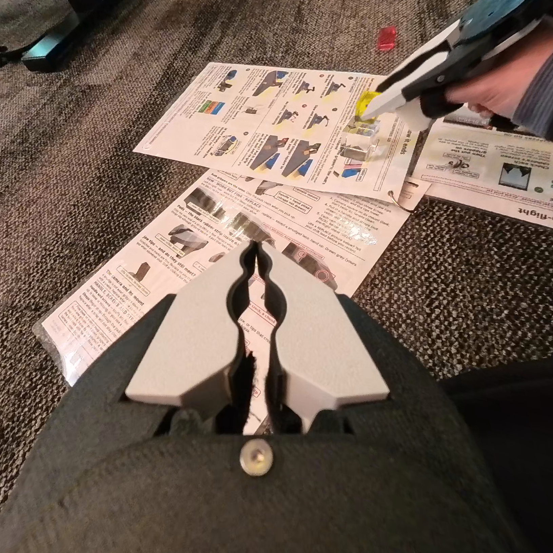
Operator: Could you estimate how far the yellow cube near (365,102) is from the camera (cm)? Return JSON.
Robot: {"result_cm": 33.5}
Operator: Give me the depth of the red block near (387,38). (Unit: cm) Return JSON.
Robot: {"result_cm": 48.9}
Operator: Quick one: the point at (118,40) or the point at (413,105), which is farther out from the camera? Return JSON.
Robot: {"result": "point at (118,40)"}
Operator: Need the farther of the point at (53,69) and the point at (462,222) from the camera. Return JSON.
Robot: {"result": "point at (53,69)"}
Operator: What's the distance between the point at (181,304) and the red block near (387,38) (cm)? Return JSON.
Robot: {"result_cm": 63.2}
